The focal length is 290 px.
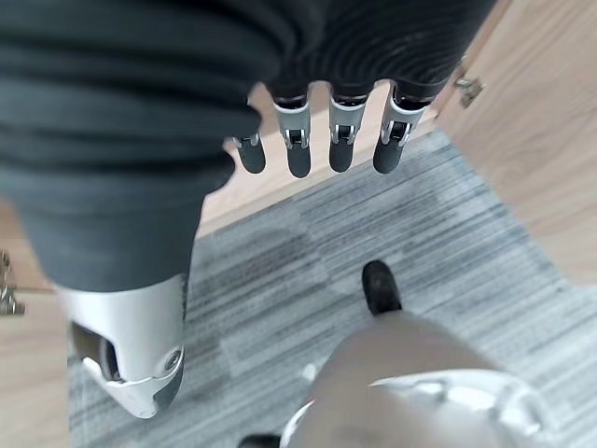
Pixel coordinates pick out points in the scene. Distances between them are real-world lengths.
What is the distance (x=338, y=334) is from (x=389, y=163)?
471 millimetres

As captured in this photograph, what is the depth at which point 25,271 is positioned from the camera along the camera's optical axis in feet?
1.513

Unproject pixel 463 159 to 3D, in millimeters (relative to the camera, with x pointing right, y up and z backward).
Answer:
(385, 169, -640)

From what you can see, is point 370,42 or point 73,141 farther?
point 370,42

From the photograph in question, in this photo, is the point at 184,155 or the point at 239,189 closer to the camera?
the point at 184,155

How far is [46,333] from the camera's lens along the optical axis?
1.560 ft

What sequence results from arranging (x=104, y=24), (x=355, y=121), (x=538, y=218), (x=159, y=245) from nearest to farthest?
(x=104, y=24) → (x=159, y=245) → (x=355, y=121) → (x=538, y=218)

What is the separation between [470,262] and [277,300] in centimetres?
39.6

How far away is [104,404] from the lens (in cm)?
55.5

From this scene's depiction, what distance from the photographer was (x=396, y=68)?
0.080m

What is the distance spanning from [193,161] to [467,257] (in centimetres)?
66.6

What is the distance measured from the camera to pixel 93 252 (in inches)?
2.39

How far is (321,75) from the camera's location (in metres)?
0.081

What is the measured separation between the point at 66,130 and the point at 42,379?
1.904 feet

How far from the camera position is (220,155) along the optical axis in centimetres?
7.0

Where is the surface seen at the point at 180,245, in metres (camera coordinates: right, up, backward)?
(-0.027, -0.002, -0.075)

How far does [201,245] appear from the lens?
611 millimetres

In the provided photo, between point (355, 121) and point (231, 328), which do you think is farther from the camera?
point (231, 328)

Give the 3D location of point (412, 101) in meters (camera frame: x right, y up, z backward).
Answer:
(0.048, 0.051, -0.112)

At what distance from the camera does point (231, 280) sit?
59.7 cm

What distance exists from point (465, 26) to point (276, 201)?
1.795 feet

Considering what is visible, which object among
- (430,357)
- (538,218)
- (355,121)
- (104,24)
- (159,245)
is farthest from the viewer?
(538,218)

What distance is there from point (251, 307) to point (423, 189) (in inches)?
17.24
